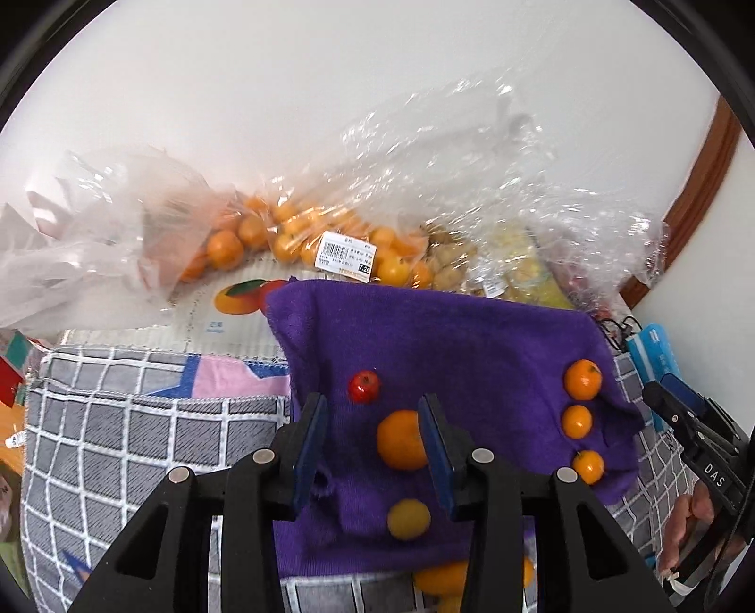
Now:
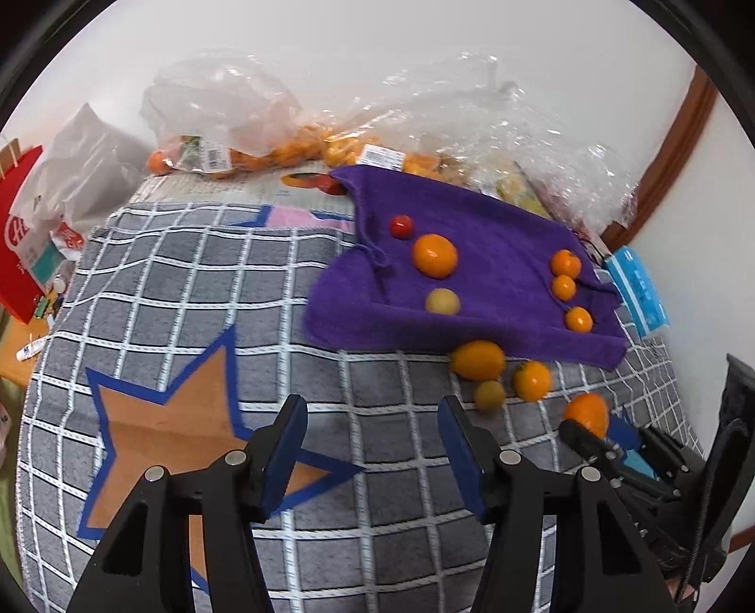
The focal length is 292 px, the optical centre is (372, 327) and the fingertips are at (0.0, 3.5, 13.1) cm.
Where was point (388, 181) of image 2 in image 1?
[350, 303]
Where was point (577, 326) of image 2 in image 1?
[586, 474]
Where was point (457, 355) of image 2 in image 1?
[421, 573]
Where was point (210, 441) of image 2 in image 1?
out of view
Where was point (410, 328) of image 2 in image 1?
[364, 564]
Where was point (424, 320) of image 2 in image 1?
[382, 560]
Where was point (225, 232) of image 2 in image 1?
[148, 406]
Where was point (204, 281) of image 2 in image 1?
[136, 476]
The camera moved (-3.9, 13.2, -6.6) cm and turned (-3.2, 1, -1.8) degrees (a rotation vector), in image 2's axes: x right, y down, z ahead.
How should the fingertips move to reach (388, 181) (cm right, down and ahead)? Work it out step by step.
In image 1: (350, 303)
Lens distortion: too large to triangulate
Depth by eye ≈ 29.7 cm
Right of the camera ≈ 1.8 cm
Down from the camera ≈ -16.5 cm
Offset = (right, down, depth) - fingertips = (1.8, -16.5, 29.7) - (0.0, 3.5, 13.1) = (1.8, -20.0, 16.6) cm
Between the fingers? no
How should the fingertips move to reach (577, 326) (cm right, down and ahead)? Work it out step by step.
In image 1: (586, 474)
Lens distortion: too large to triangulate
Depth by eye ≈ 25.9 cm
Right of the camera ≈ 22.4 cm
Down from the camera ≈ -0.2 cm
Offset = (right, down, depth) - fingertips = (22.4, -0.2, 25.9) - (0.0, 3.5, 13.1) = (22.4, -3.7, 12.8) cm
Between the fingers? no
